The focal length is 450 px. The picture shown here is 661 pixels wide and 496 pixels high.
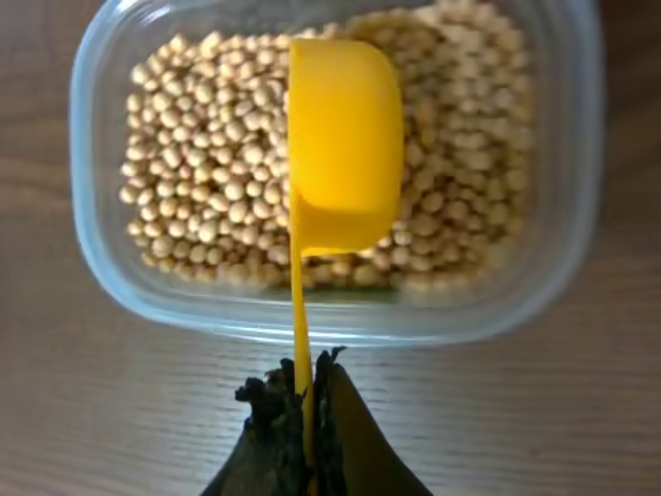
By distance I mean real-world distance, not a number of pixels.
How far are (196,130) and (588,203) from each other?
0.419 feet

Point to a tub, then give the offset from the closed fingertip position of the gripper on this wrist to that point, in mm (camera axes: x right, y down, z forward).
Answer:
[276, 320], offset (-10, -11, 47)

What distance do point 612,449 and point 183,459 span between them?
199mm

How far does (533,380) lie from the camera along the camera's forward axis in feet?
0.63

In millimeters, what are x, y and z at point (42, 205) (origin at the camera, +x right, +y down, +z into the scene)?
(-164, -24, 241)

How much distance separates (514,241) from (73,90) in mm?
152

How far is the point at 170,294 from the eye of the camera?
0.15 m

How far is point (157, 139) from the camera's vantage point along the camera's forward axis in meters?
0.16

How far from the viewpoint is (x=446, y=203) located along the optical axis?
0.15m

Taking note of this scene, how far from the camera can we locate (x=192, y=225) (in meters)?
0.16

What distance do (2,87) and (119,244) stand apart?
0.17 metres

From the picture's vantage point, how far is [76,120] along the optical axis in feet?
0.48

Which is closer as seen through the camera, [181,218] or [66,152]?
[181,218]

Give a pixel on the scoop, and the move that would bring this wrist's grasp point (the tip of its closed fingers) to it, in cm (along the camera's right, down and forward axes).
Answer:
[343, 138], offset (1.0, -6.2, 1.7)

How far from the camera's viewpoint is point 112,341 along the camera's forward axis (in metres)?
0.24

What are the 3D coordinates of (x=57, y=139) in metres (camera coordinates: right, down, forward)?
(-0.151, -0.060, 0.235)

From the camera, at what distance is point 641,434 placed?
0.19 metres

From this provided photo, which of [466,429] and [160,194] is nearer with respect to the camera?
[160,194]

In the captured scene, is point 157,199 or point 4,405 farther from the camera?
point 4,405
